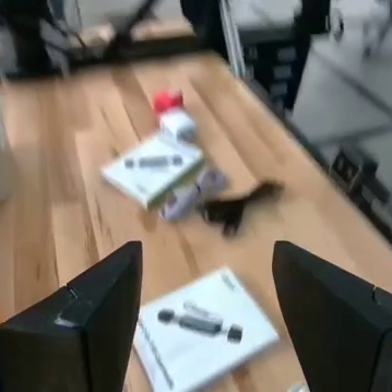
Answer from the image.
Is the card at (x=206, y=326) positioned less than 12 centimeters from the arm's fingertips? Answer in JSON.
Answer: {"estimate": false}
